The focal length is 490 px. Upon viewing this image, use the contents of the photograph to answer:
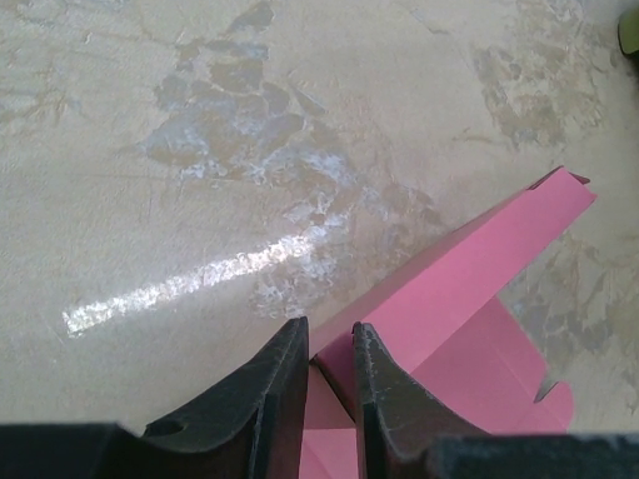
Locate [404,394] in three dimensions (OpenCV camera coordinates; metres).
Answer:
(0.016, 0.028, 0.088)

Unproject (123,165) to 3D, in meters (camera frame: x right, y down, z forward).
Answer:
(-0.084, -0.032, 0.217)

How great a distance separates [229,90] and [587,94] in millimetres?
302

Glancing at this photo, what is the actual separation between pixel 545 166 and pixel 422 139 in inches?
4.28

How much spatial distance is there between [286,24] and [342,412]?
0.709 feet

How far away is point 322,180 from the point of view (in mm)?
257

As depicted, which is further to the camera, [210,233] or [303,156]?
[303,156]

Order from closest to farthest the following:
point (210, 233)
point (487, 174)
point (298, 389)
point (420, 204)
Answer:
point (298, 389), point (210, 233), point (420, 204), point (487, 174)

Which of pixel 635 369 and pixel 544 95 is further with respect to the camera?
pixel 544 95

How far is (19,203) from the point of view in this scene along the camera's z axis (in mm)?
197

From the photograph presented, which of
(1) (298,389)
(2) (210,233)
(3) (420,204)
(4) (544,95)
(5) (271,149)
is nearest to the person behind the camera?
(1) (298,389)

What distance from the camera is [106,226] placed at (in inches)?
8.15

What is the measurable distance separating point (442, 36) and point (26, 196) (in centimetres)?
26.6

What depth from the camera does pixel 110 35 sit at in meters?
0.23

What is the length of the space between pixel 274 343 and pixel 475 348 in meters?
0.17

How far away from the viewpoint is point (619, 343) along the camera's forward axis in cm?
32.1

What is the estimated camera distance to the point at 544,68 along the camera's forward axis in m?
0.37

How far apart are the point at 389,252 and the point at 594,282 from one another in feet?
0.56

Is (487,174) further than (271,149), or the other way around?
(487,174)

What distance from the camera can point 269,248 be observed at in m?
0.23

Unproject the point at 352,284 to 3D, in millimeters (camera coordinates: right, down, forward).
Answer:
(17, 23, 247)

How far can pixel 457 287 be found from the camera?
0.17m

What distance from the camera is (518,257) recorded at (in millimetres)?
185
